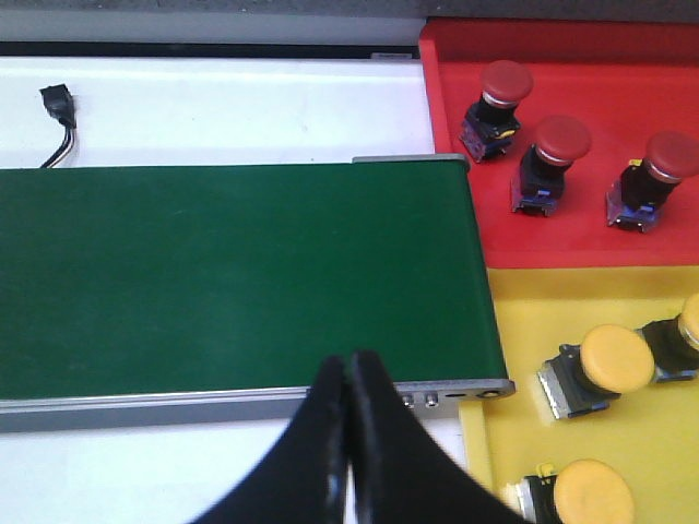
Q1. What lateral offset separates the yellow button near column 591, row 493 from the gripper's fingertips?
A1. right 11.3 centimeters

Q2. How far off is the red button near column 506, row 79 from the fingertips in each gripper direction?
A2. right 11.0 centimeters, up 4.9 centimeters and forward 31.1 centimeters

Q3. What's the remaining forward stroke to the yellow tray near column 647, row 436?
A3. about 18.4 centimeters

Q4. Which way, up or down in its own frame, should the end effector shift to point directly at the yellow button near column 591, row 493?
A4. down

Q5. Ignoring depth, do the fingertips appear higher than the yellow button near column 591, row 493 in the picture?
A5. yes

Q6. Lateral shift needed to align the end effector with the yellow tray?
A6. right 18.6 centimeters

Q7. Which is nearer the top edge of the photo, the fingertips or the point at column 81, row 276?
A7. the point at column 81, row 276

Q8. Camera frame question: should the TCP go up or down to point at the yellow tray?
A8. down

